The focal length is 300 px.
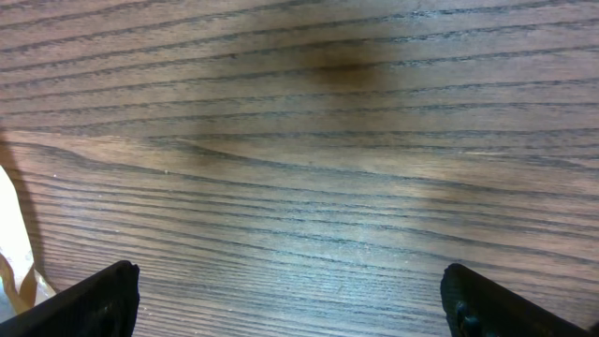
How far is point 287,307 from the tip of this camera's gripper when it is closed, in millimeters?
58

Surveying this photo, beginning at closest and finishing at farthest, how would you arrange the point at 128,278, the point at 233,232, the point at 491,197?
1. the point at 128,278
2. the point at 491,197
3. the point at 233,232

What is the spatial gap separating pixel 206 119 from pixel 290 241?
6.2 cm

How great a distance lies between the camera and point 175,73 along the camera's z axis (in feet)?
0.38

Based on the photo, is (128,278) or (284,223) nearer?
(128,278)

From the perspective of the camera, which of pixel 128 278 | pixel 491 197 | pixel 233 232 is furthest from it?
pixel 233 232

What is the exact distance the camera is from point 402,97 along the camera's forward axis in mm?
104

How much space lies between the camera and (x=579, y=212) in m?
0.11

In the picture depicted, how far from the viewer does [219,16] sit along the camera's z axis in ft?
0.34

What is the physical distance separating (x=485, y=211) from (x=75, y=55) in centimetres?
16.9

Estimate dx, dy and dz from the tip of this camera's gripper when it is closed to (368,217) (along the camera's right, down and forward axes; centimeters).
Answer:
(2.9, -1.5, 2.6)

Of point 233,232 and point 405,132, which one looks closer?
point 405,132

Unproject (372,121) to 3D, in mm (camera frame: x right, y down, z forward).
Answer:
(27, -16, 108)

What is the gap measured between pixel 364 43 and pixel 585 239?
10.7cm

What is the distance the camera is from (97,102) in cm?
12.4

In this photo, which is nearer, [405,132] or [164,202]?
[405,132]

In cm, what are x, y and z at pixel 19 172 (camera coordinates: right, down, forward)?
(-13.2, 0.3, 14.3)

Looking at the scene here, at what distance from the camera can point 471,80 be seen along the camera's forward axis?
0.324 feet

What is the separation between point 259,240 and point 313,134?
0.05 meters

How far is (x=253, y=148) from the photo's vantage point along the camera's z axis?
0.12 m

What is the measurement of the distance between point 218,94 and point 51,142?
84 millimetres

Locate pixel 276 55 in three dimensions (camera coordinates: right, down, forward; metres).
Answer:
(-0.007, -0.039, 0.106)

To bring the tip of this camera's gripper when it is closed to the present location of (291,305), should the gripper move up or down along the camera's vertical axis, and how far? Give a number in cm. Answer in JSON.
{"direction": "down", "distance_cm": 3.0}

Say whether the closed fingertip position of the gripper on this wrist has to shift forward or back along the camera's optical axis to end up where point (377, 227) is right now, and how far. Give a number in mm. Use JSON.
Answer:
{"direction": "forward", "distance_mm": 27}

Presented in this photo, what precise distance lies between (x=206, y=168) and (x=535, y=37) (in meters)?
0.12

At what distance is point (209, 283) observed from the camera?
0.15m

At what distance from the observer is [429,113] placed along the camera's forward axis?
0.10 m
